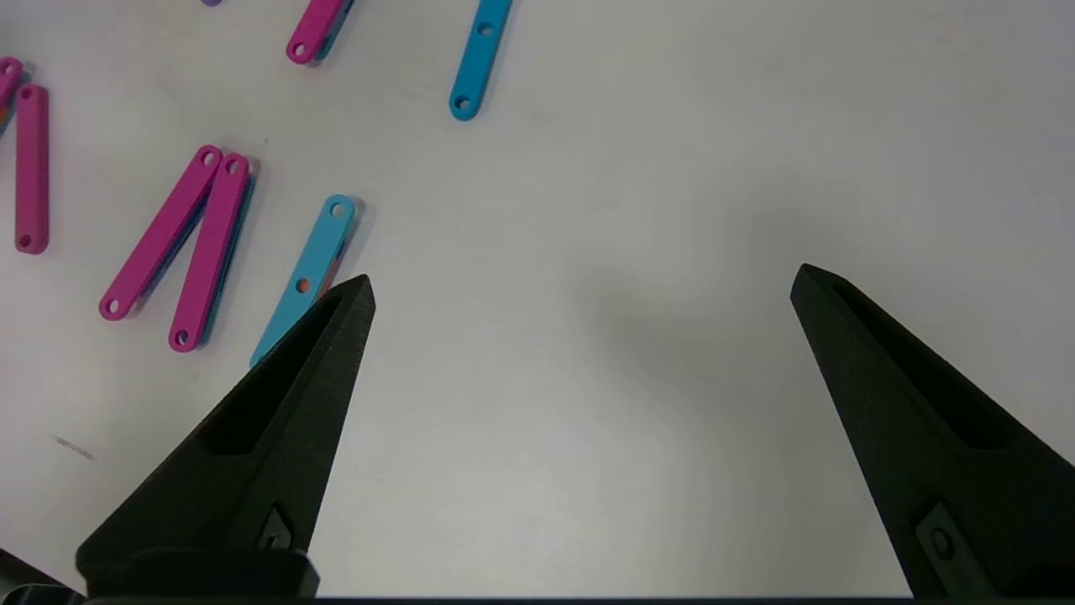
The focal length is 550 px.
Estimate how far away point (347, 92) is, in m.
0.355
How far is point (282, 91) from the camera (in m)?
0.364
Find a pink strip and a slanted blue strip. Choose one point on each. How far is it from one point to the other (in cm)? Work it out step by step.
Pink strip: pixel (162, 236), depth ≈ 34.7 cm
Slanted blue strip: pixel (326, 242), depth ≈ 32.7 cm
Difference across the image ≈ 11.3 cm
Depth difference = 34.7 − 32.7 = 2.0 cm
Total distance = √(difference across the image² + depth difference²) = √(11.3² + 2.0²) = 11.5 cm
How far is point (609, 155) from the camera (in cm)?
32.0
